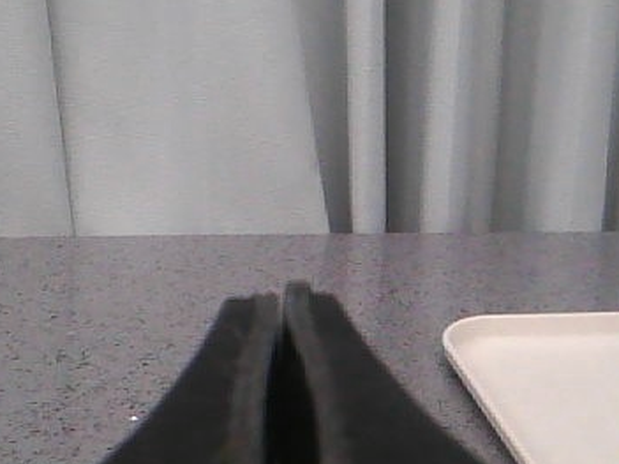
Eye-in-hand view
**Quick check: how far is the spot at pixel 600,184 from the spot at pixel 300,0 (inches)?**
10.8 in

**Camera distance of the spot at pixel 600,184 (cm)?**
68.5 cm

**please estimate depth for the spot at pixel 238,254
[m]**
0.597 m

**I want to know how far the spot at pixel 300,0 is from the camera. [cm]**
62.0 cm

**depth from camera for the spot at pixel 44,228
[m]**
0.625 m

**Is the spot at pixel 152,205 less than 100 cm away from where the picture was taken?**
yep

